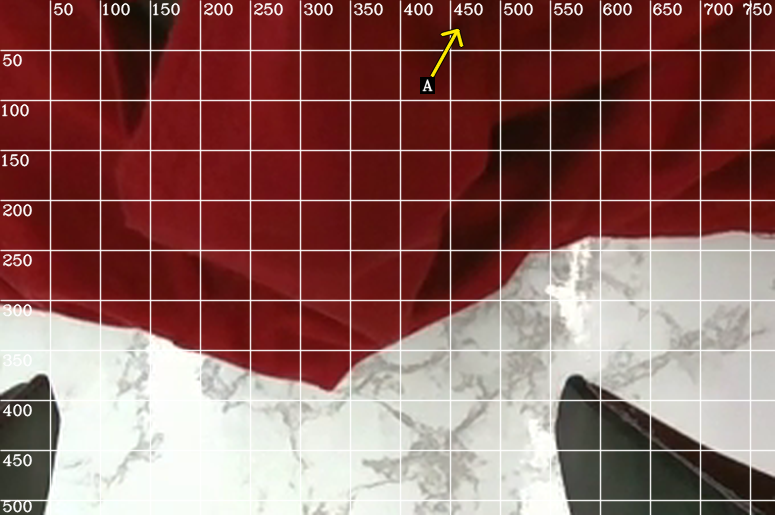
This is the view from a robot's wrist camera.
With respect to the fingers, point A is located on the right.
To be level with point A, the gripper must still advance 6.9 centimetres.
